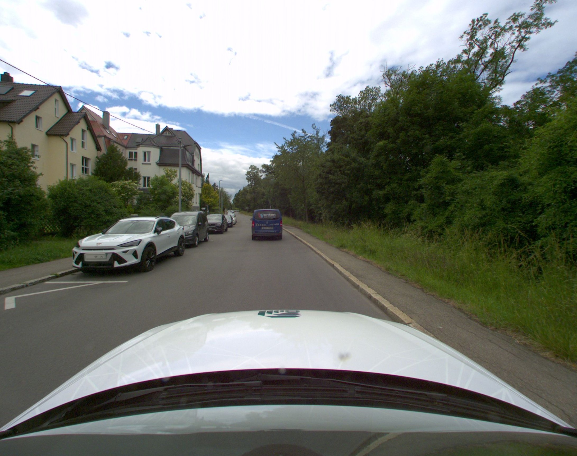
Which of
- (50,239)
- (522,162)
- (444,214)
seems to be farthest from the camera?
(444,214)

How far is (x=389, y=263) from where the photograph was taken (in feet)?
23.3

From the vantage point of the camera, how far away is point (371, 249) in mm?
9561

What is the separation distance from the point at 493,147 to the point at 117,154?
36.3 metres

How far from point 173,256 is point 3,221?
235 inches

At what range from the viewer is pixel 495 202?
8.23m

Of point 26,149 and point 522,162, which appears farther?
point 26,149

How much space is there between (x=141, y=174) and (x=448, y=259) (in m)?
37.3

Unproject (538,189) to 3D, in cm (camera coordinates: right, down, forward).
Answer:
(559, -87, 601)

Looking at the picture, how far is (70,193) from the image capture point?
12.2 m

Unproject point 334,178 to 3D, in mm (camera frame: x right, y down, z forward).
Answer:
(3580, -3858, 20082)

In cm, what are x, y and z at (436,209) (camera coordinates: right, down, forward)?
(743, -96, 1330)

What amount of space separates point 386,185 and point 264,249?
12.7 meters

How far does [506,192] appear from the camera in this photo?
830 centimetres

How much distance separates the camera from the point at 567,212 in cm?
530

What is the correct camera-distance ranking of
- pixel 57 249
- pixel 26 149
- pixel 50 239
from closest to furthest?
pixel 57 249
pixel 50 239
pixel 26 149

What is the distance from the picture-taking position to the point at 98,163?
1165 inches

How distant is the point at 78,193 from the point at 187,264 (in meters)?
10.1

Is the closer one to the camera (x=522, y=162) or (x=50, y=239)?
(x=522, y=162)

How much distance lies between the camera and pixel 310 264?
7.01 meters

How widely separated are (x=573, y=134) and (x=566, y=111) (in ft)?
2.35

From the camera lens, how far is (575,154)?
5.32m
